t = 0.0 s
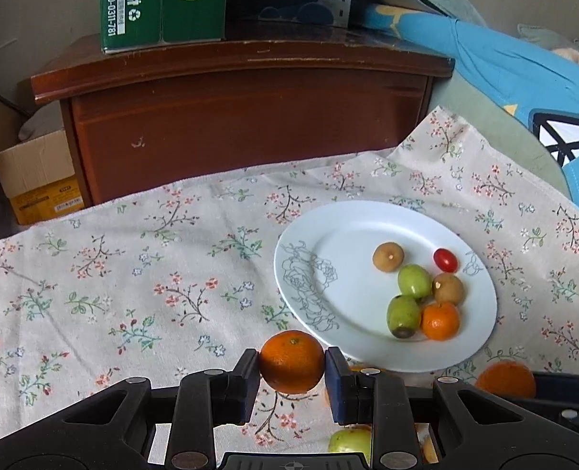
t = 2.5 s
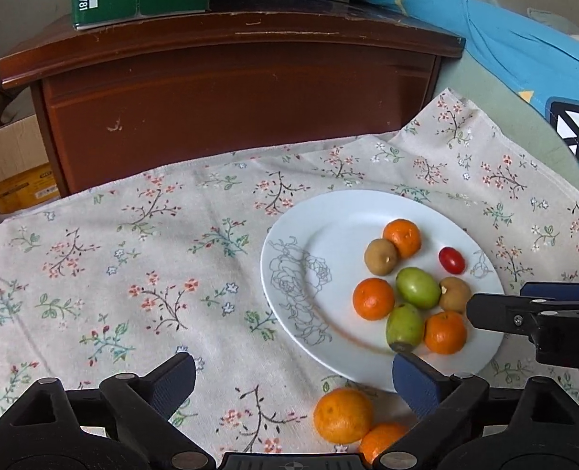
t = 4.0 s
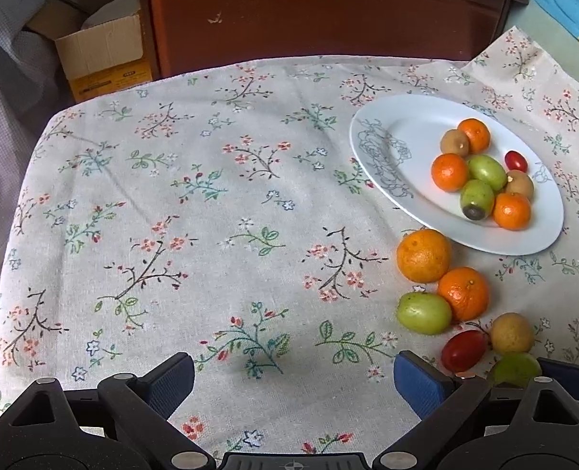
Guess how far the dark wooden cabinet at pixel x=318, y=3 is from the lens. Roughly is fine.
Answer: 33 cm
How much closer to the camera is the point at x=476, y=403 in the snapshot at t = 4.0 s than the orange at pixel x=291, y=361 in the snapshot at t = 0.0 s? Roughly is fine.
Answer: 7 cm
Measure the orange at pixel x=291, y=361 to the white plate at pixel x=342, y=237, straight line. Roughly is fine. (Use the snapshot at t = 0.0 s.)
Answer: 22 cm
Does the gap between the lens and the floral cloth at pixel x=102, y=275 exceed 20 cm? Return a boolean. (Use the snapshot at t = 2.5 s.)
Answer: True
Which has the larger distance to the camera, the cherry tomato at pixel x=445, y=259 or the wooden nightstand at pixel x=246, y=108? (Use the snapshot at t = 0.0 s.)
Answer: The wooden nightstand
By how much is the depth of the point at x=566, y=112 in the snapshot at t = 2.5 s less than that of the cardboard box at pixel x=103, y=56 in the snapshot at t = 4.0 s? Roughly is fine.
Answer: 14 cm
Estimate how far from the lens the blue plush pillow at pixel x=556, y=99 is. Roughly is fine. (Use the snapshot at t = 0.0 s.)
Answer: 29 cm
